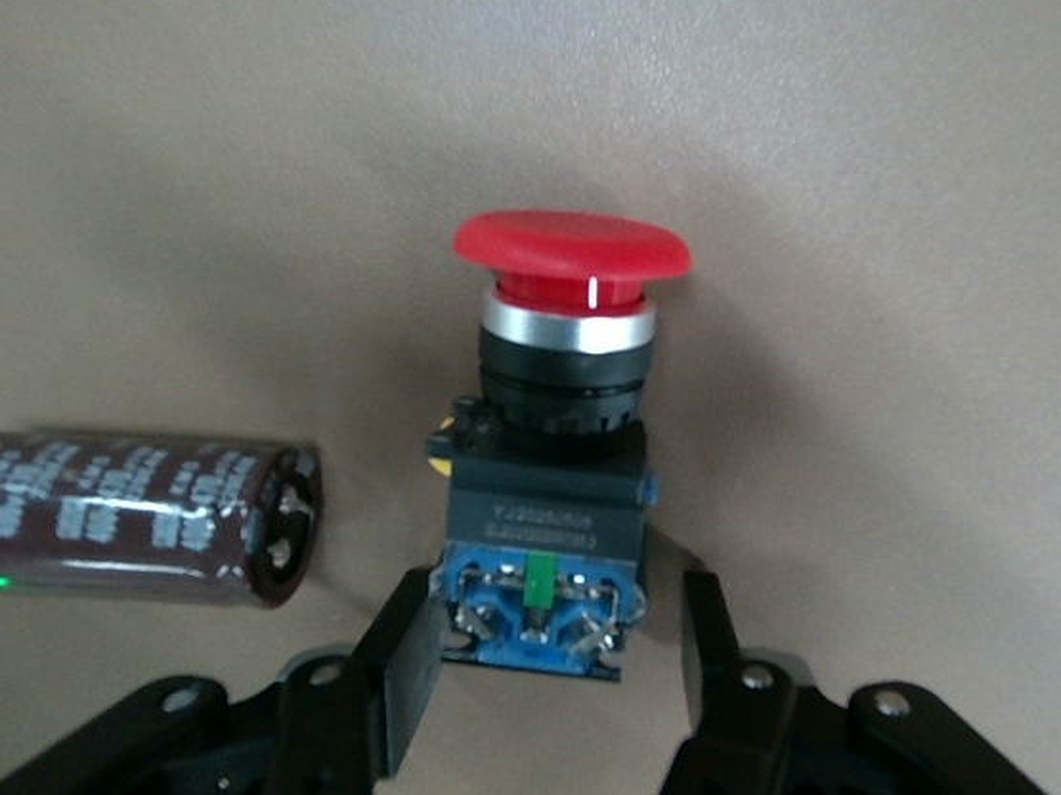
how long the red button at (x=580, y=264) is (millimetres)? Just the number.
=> 37
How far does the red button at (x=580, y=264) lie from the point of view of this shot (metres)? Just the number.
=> 0.113
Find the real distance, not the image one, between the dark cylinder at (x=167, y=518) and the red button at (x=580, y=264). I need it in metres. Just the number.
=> 0.086
